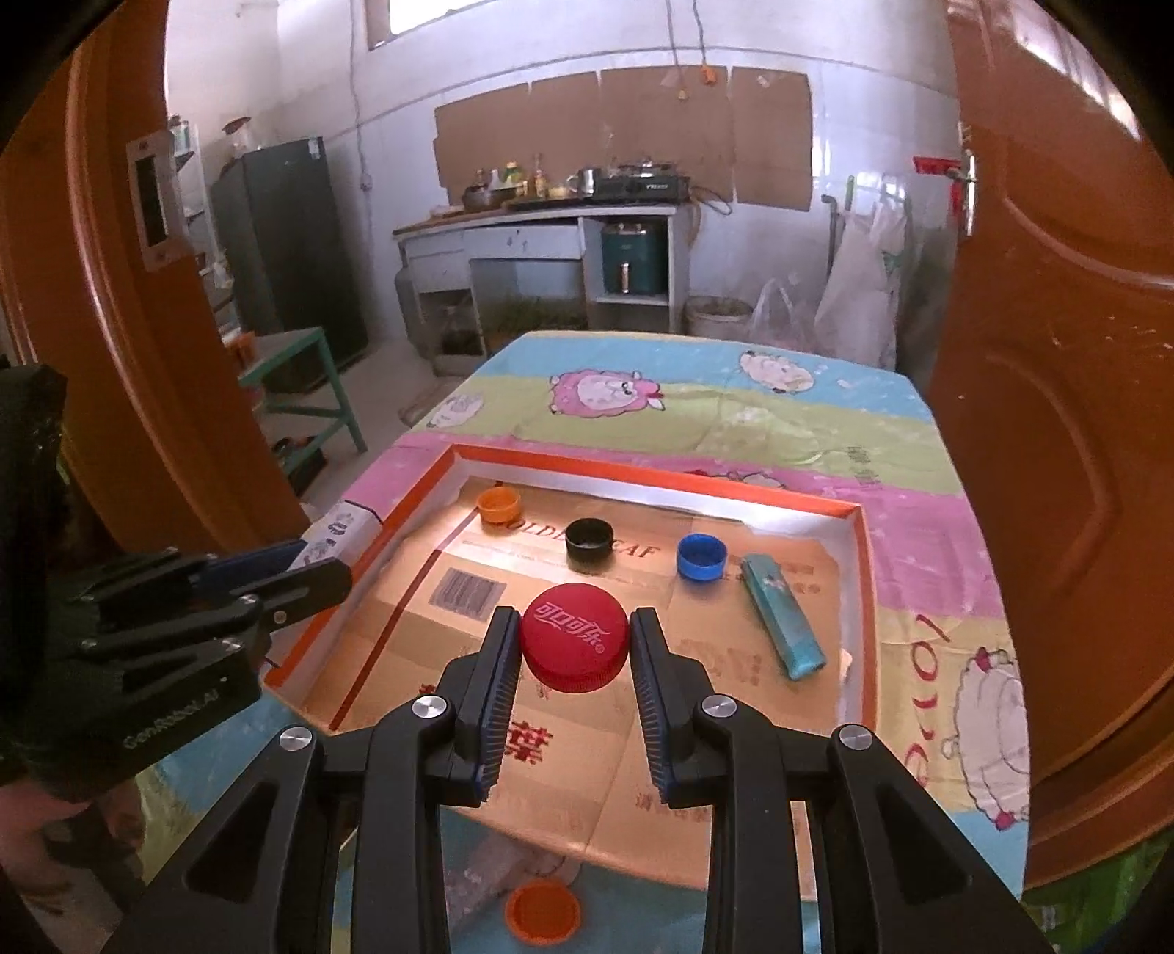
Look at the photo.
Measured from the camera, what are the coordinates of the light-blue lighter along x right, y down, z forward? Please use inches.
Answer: (4.2, 2.4, 8.4)
